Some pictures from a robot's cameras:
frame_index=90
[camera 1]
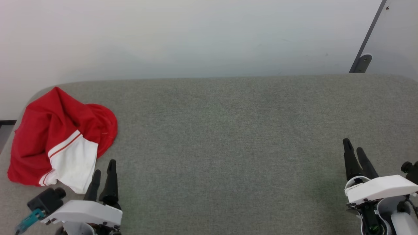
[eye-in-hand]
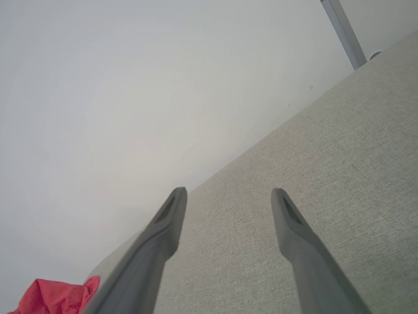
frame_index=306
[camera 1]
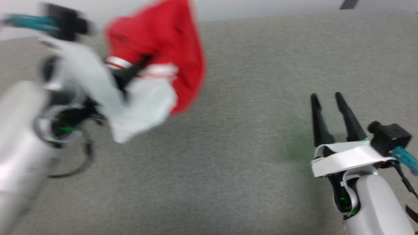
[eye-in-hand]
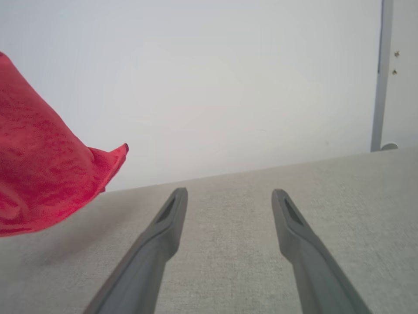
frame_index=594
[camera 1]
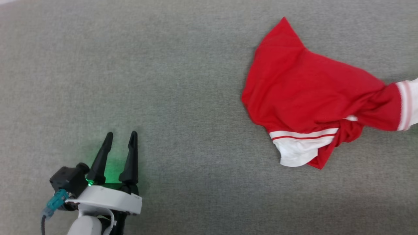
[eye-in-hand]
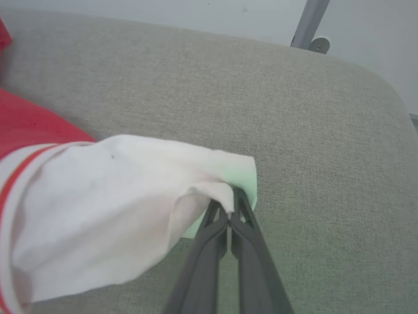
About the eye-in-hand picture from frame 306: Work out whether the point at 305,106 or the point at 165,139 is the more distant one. The point at 165,139
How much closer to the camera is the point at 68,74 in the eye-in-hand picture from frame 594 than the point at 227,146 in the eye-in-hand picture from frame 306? 31.3 cm
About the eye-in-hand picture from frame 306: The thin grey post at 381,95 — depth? Approximately 45.3 cm
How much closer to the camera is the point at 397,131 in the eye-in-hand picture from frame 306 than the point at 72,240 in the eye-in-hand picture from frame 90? 29.9 cm
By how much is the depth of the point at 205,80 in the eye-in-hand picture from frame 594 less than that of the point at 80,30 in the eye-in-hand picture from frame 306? 22.4 cm
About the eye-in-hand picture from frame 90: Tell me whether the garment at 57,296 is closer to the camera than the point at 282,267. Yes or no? No
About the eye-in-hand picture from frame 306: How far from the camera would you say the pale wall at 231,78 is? Approximately 46.1 cm
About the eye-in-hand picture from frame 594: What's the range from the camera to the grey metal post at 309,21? Approximately 39.0 cm
